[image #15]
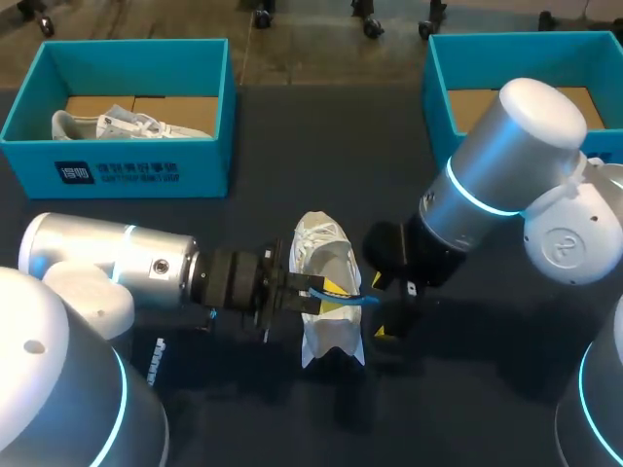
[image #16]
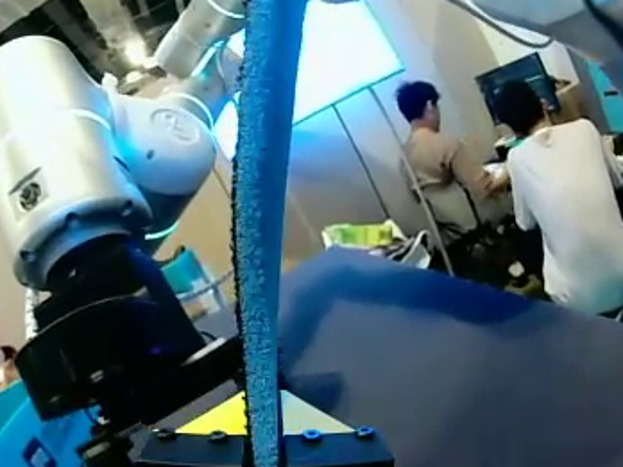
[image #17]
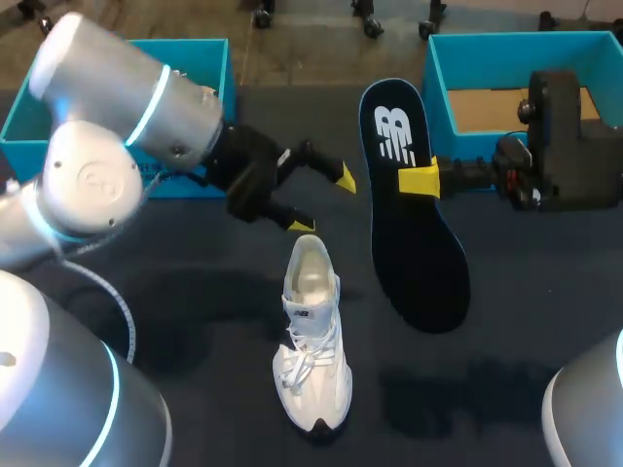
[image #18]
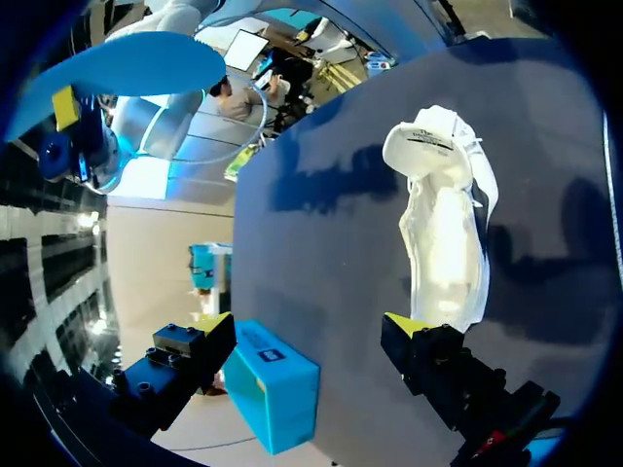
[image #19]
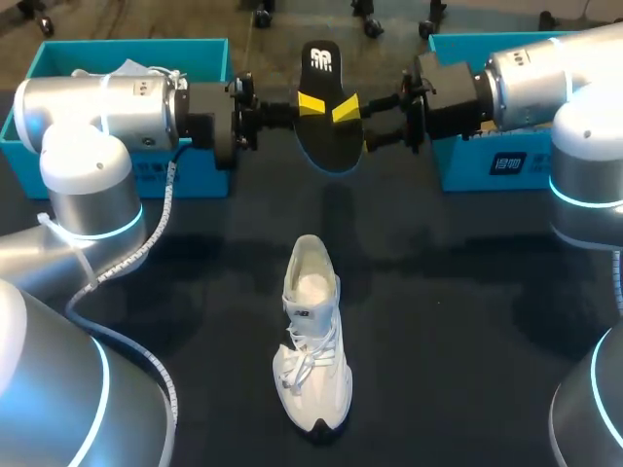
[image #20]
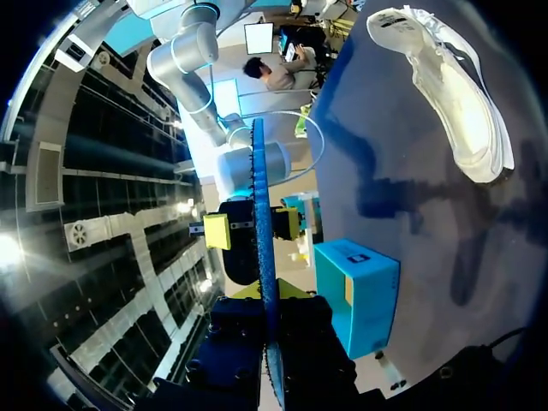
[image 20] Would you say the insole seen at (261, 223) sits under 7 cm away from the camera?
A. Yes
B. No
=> B
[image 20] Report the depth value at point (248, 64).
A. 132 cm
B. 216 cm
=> A
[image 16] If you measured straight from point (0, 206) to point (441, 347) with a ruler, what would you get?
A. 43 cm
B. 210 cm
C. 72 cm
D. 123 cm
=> A
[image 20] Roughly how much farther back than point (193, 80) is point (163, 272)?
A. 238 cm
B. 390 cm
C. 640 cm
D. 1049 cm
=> B
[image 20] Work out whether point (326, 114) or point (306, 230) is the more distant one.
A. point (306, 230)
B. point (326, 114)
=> A
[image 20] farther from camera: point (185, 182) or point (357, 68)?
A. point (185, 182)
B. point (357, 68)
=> A
